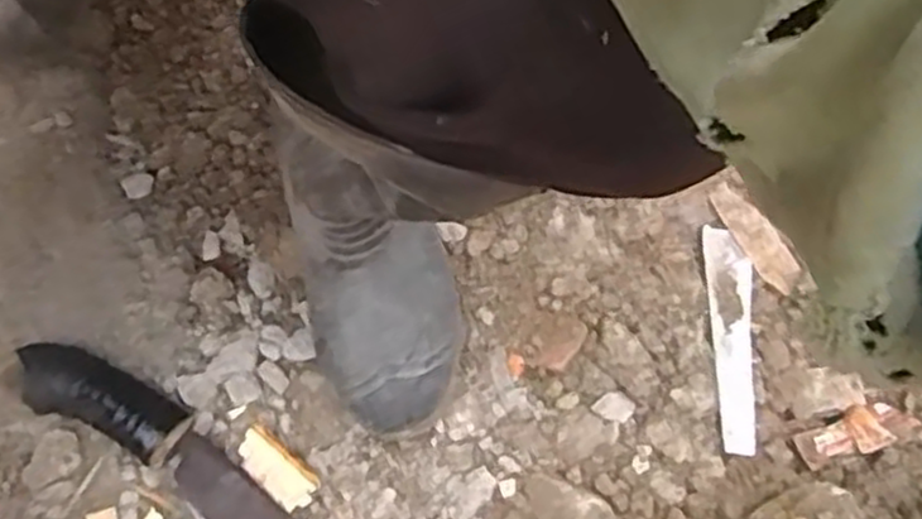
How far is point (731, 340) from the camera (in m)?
0.650
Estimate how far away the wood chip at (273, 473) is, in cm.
63.4
